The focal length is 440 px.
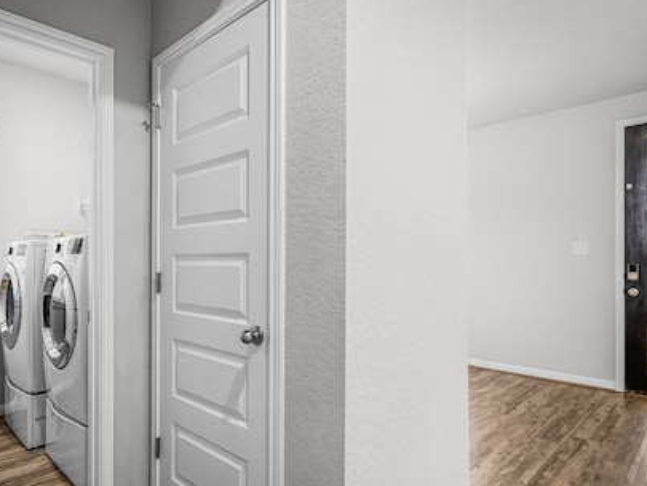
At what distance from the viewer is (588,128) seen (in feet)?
15.1

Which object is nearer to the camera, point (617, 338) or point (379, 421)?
point (379, 421)

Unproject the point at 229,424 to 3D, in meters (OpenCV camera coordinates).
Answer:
(-0.35, 0.66, 1.52)

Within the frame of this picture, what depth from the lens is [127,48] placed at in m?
1.87

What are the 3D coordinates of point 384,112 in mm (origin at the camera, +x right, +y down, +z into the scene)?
(169, -389, 1397)

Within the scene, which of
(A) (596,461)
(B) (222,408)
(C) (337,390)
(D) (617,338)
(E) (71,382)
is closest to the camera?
(C) (337,390)

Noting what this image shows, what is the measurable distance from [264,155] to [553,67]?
3.19 metres

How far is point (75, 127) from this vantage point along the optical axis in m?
3.56

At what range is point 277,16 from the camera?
1424mm

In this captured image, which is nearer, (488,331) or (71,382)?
(71,382)

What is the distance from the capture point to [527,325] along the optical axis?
4818 mm

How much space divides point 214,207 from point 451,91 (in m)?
0.97

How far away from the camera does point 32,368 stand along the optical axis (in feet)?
7.88

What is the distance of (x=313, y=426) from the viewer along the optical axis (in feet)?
4.20

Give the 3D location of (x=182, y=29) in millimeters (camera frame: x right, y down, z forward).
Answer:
(-593, -881, 1808)

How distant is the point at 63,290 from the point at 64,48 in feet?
3.88

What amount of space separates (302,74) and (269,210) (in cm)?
42

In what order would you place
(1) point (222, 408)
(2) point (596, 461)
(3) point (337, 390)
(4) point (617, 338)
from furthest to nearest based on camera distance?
(4) point (617, 338)
(2) point (596, 461)
(1) point (222, 408)
(3) point (337, 390)

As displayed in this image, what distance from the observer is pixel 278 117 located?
141 centimetres

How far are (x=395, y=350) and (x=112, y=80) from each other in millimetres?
1567

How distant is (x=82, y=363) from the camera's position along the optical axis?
198 centimetres

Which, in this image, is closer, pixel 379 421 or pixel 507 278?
pixel 379 421

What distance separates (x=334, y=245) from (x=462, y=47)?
40.4 inches
